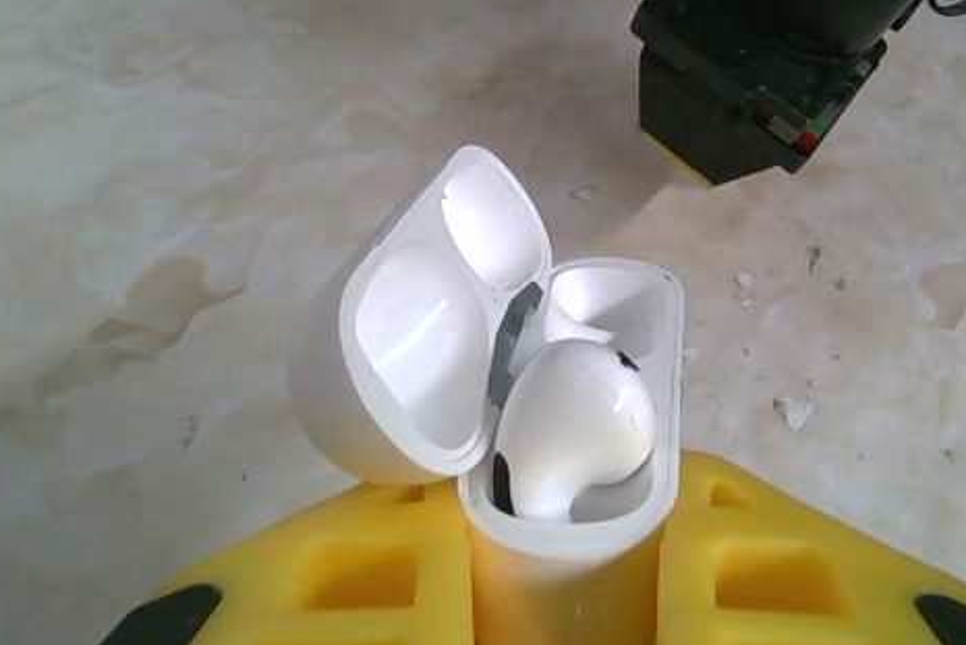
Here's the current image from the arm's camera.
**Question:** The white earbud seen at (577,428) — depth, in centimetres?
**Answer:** Maybe 7.7 centimetres.

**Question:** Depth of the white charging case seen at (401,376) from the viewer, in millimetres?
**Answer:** The camera is 80 millimetres from the white charging case seen at (401,376).

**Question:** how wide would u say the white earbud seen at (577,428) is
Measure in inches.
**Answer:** Somewhere near 0.6 inches.

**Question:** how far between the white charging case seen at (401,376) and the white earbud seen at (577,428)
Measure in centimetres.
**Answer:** I'd say 1.8 centimetres.

